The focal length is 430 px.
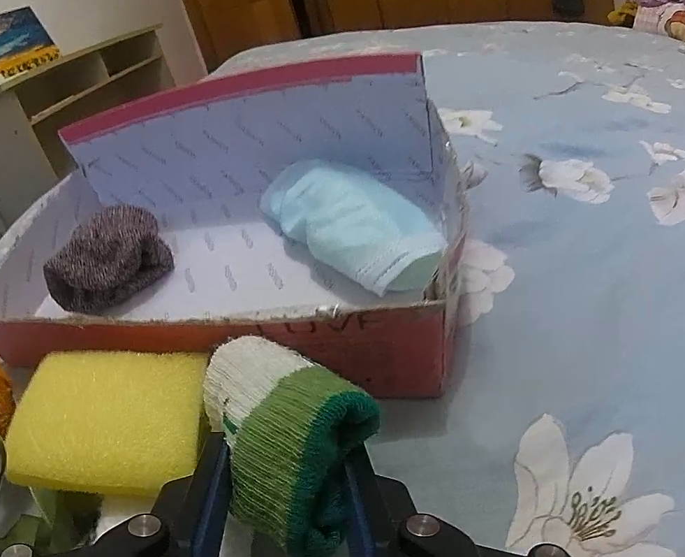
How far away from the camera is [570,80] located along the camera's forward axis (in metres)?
0.49

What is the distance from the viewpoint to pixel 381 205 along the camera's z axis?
21.9 centimetres

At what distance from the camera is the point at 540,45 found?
724 mm

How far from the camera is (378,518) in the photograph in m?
0.07

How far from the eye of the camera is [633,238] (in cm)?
20.0

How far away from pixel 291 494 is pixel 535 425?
9.7 centimetres

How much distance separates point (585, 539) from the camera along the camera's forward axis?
101 millimetres

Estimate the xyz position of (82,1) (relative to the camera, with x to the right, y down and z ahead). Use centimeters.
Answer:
(-131.9, -158.6, 166.7)

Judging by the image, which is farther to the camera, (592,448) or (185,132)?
(185,132)

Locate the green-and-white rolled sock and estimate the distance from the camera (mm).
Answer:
[290, 446], 92 mm

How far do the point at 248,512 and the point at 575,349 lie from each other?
140 mm

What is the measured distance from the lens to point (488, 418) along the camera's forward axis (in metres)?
0.14

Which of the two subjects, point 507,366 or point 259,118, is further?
point 259,118

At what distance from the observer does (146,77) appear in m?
1.89

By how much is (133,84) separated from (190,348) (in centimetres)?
229.8

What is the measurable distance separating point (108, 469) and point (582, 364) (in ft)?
0.57

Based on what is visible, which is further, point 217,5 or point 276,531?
point 217,5

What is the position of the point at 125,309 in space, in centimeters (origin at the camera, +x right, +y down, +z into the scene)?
(-12.9, 1.6, 23.3)
